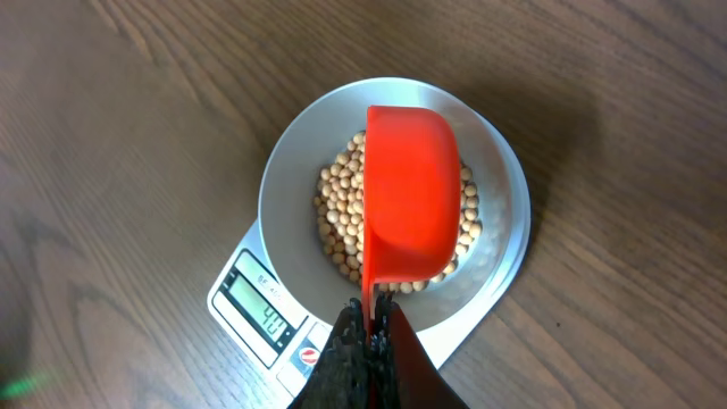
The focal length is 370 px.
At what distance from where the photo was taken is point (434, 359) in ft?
0.702

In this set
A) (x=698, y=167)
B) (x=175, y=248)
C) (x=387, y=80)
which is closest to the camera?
(x=387, y=80)

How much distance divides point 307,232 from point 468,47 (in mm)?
163

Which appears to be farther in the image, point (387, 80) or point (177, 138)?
point (177, 138)

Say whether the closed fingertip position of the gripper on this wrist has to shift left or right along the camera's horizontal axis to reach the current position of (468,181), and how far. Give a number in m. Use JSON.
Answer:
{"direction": "right", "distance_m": 0.056}

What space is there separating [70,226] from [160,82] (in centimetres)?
16.5

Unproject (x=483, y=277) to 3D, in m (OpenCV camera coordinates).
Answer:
(0.052, 0.031, 0.154)

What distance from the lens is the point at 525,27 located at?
236 millimetres

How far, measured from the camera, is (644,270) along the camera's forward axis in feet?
0.668

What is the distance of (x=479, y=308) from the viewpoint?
0.207 metres

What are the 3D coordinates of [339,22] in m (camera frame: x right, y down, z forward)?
(-0.016, -0.137, 0.280)

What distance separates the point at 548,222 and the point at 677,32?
0.130 metres

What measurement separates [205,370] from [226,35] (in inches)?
10.85

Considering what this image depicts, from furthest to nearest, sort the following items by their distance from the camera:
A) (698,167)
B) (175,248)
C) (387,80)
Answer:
1. (175,248)
2. (698,167)
3. (387,80)

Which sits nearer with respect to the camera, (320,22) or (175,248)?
(320,22)

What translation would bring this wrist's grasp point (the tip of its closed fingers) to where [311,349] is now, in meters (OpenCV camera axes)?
(-0.031, 0.061, 0.146)

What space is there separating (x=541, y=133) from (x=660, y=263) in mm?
97

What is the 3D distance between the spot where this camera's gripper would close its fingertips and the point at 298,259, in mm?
105

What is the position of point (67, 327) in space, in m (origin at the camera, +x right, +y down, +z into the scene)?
(-0.272, 0.116, 0.339)

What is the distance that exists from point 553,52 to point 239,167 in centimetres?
23.7

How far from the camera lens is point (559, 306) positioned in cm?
21.5

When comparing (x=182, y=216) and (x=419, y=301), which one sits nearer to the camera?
(x=419, y=301)

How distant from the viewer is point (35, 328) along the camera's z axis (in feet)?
1.157

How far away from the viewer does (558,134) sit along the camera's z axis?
0.735ft

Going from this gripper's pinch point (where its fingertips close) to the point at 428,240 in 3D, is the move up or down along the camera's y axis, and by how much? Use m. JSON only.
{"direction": "up", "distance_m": 0.025}

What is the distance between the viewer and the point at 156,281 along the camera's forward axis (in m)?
0.312

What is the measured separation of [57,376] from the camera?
337mm
